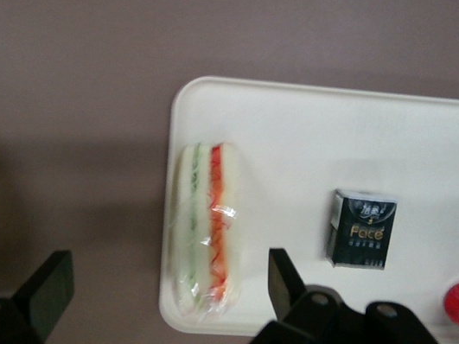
distance from fingertips to the sandwich at (206, 232) (millimeters): 113
offset from gripper axis to the tray at (300, 129) (millimeters; positive means right and down): 97, -35
the tray at (300, 129) forward offset from fingertips along the approach axis (millimeters): 176
